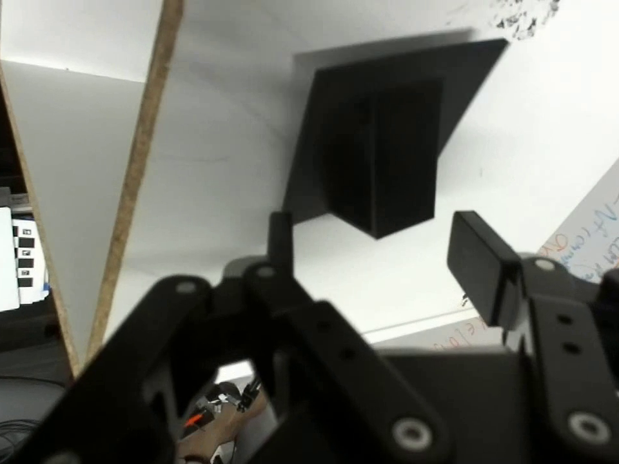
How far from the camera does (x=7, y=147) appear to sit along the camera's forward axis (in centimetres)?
110.6

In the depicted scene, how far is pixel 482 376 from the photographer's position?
0.090 m

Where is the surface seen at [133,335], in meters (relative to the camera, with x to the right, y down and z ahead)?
(-0.037, 0.022, 0.098)

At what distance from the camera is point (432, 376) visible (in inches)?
3.53

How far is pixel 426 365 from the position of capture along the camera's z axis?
9.2 centimetres

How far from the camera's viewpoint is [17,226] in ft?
3.111

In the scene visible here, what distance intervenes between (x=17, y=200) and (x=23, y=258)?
0.442 ft

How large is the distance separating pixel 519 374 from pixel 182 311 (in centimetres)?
7.1

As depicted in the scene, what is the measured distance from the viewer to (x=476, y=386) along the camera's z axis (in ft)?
0.287

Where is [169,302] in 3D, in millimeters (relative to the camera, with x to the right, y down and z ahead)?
(-32, 16, 109)

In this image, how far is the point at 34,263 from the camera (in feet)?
3.334

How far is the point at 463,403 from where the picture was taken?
83mm

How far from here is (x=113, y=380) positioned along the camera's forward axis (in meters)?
0.086

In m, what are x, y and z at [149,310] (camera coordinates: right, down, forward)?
(-0.036, 0.018, 0.106)
